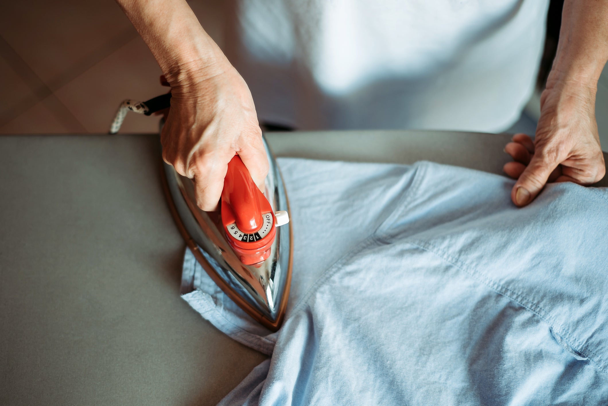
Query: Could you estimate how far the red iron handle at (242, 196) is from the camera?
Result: Close to 365 mm.
